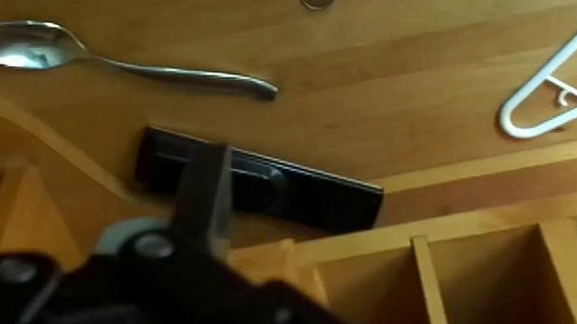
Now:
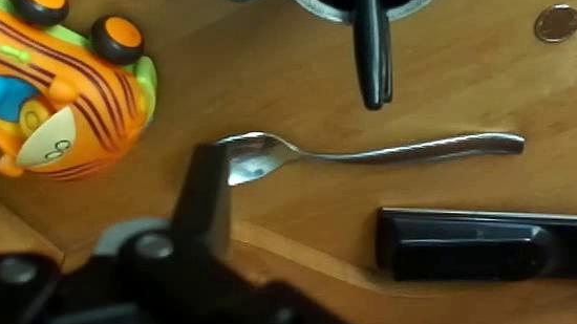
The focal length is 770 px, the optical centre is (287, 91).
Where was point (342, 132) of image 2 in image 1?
[129, 46]
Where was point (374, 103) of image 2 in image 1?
out of view
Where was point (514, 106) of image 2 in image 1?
[274, 58]
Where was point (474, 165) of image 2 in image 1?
[234, 103]
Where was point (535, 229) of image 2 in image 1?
[274, 170]
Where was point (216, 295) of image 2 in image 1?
on the gripper
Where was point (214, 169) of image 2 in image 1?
on the gripper
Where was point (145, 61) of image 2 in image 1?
out of view
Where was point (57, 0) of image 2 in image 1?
out of view
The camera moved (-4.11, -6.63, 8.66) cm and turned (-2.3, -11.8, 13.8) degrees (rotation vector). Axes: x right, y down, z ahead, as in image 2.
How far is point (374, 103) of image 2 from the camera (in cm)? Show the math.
In image 1: out of view, so can't triangulate
Estimated depth ≈ 29.4 cm
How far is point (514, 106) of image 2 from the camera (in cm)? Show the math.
In image 1: (274, 58)
Lens distortion: small
Without the rotation = (274, 58) rotated by (2.3, 11.8, -13.8) degrees = (421, 11)
Shift in y = 11 - 106 = -95 px
Pixels from centre = 11 - 91 = -80 px
Depth = (focal length * move down - pixels from centre * move ahead) / shift = (770 * (-6.63) - (-80) * 8.66) / (-95) = (-5105.1 - (-692.8)) / (-95) = -4412.3 / (-95) = 46.4 cm
